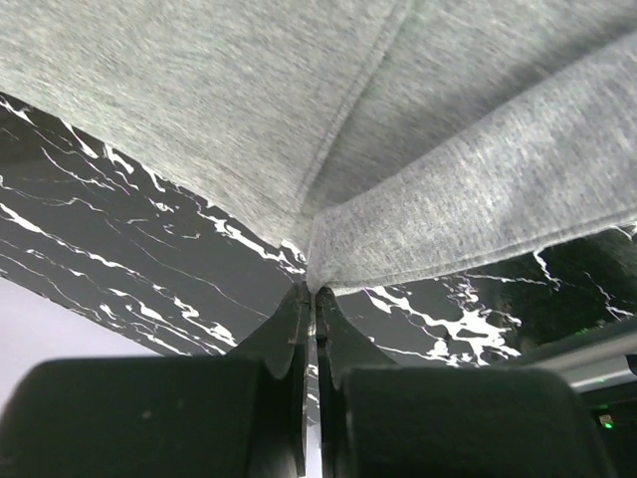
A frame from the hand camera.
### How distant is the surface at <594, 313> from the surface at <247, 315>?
Somewhere around 20.5 cm.

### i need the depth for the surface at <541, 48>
11.5 cm.

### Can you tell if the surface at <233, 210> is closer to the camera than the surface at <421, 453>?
No.

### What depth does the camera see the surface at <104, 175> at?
I'd say 20.7 cm.

